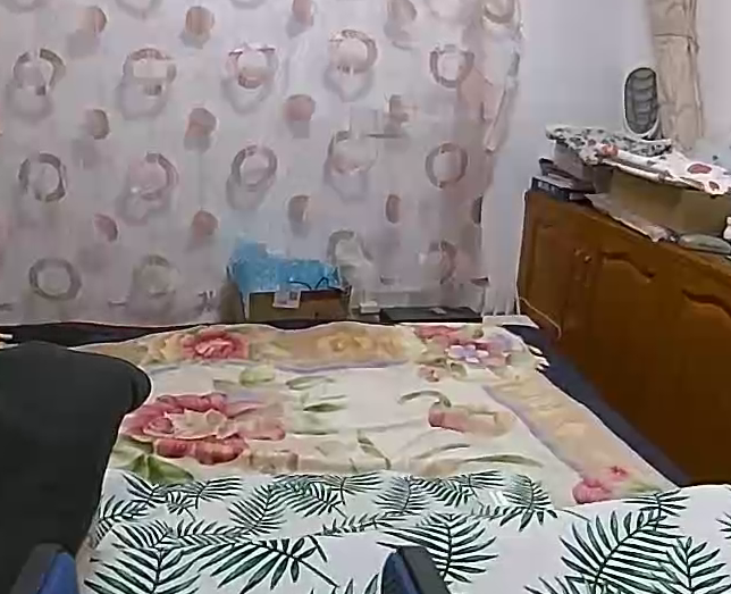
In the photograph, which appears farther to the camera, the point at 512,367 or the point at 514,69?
the point at 514,69

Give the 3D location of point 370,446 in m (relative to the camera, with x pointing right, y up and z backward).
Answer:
(0.011, -0.237, -1.097)

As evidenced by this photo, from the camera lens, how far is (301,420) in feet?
3.803

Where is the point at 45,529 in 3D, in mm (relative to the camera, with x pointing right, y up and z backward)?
(-137, -100, -267)

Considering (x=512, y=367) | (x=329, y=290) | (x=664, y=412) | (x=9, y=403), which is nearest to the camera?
(x=9, y=403)

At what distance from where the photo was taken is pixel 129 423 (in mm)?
1082

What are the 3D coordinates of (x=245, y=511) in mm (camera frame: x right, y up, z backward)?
(-150, -275, -857)

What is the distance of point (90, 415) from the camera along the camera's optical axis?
1.137ft

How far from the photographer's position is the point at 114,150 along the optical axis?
74.43 inches

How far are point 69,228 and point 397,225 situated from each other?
3.301 ft

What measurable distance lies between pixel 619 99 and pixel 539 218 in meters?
0.592

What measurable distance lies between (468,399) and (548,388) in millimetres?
189

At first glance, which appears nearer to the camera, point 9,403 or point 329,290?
point 9,403

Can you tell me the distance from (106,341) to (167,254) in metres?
0.690

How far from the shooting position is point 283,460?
1.010 metres

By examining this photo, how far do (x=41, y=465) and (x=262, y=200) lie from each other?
183.9 cm

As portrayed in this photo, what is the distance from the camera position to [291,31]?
77.73 inches

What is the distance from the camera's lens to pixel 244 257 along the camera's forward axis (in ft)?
6.841

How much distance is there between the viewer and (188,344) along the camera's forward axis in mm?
1385

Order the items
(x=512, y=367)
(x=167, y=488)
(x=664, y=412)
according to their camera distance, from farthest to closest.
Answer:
(x=664, y=412)
(x=512, y=367)
(x=167, y=488)

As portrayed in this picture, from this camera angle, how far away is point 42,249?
1.884 metres

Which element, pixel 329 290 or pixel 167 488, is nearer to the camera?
pixel 167 488

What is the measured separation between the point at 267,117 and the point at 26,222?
2.536ft
